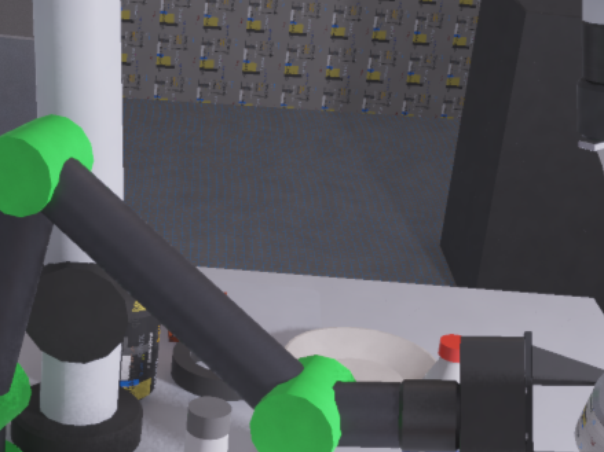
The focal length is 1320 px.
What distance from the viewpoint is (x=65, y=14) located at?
3.610 ft

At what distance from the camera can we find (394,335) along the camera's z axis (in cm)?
152.3

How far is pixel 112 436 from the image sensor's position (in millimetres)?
1236

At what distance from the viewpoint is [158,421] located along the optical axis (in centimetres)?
133.5

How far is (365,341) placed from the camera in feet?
4.990

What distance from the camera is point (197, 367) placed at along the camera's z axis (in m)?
1.399

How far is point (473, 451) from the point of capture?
0.951 meters

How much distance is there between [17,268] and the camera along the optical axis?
1071 mm

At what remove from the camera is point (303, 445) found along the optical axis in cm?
95.9
